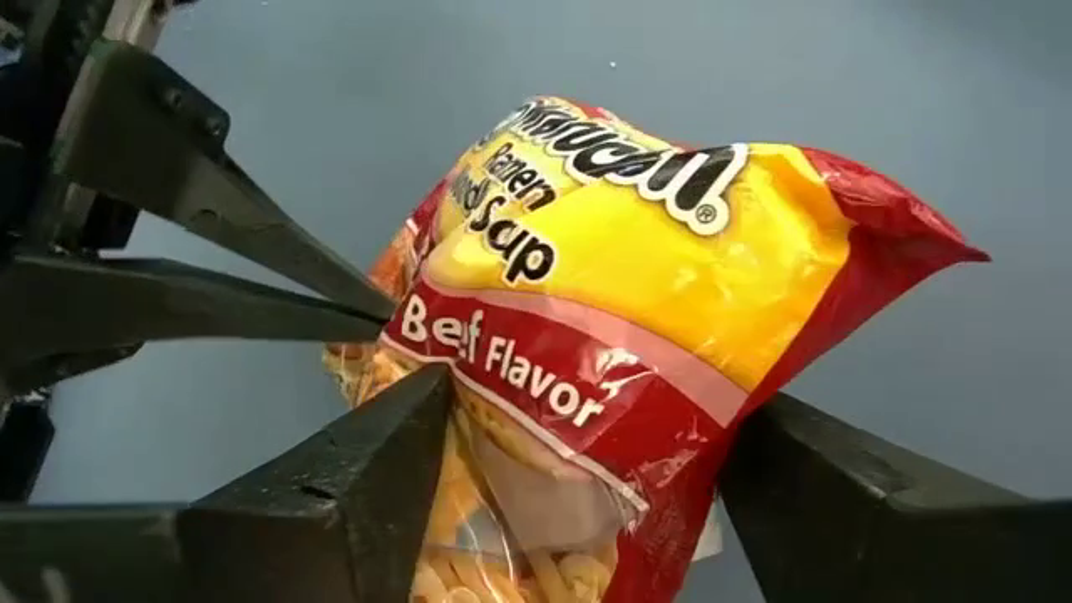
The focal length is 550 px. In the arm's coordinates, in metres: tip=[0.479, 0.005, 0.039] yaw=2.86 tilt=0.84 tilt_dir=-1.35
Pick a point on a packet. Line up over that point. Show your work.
Packet: pixel (672, 287)
Spot straight below the gripper: (584, 393)
Gap right in the picture ≈ 0.024 m
Gap up in the picture ≈ 0.009 m
Picture right, in the arm's axes = (cos(yaw), sin(yaw)) = (cos(2.86), sin(2.86)) = (-0.961, 0.278)
Picture up, in the arm's axes = (-sin(yaw), cos(yaw)) = (-0.278, -0.961)
Move = gap right × picture right + gap up × picture up = 0.024 × (-0.961, 0.278) + 0.009 × (-0.278, -0.961) = (-0.026, -0.002) m
New position = tip + move = (0.479, 0.005) + (-0.026, -0.002) = (0.453, 0.003) m
Distance to move = √((-0.026)² + (-0.002)²) = 0.026 m
Lined up before the move (within 0.02 m)? 0.026 ≥ 0.02, so no
